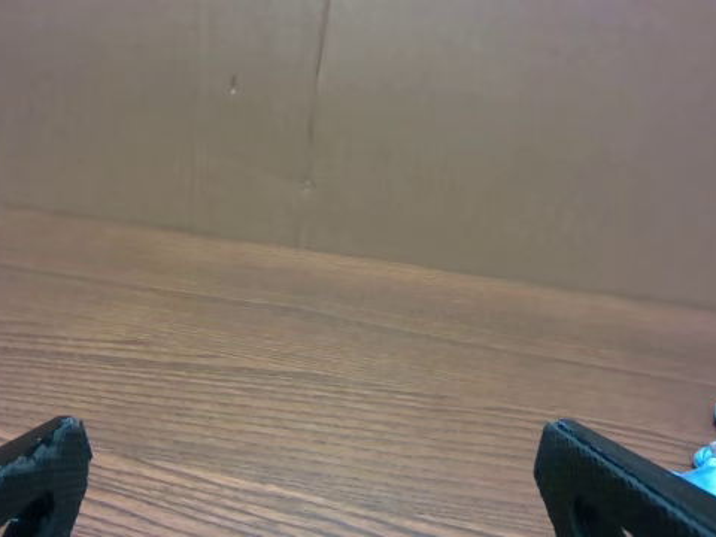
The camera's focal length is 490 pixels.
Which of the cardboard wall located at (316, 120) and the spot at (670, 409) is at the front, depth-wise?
the spot at (670, 409)
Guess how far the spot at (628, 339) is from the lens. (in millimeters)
541 millimeters
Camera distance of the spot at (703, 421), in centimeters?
43.0 centimeters
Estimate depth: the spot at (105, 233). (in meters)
0.610 meters
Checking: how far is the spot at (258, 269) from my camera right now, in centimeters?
57.5 centimeters
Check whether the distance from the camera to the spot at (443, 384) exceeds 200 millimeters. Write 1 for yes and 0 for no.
1
